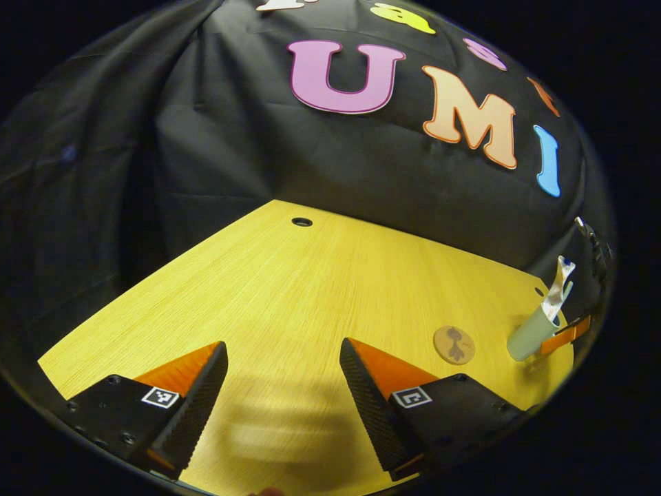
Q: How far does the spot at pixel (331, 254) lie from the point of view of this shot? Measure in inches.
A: Roughly 16.8 in.
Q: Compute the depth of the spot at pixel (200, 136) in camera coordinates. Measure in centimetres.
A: That's 47.6 cm.
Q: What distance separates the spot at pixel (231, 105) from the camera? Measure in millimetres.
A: Approximately 450 mm.
